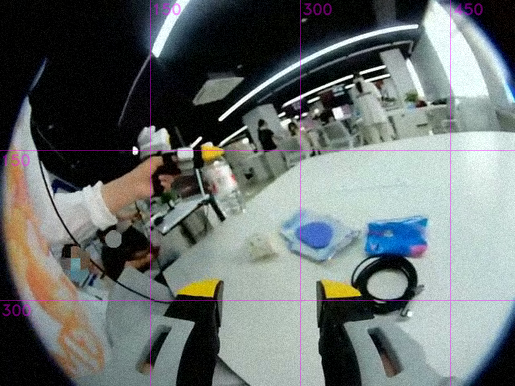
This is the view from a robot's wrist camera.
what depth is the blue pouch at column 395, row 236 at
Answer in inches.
10 inches

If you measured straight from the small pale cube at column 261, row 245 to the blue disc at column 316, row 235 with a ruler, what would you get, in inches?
5 inches

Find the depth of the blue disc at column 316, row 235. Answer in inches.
15 inches

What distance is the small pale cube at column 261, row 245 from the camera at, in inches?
15 inches

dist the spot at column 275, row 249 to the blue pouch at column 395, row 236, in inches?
11 inches

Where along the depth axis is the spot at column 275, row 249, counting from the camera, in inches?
17 inches

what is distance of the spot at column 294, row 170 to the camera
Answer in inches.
43 inches

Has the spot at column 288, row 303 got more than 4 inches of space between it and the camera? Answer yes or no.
Yes

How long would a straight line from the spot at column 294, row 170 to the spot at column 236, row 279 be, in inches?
34 inches

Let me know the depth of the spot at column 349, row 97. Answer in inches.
99 inches

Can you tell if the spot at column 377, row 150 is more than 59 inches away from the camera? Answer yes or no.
No

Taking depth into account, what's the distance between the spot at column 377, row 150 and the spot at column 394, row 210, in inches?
23 inches

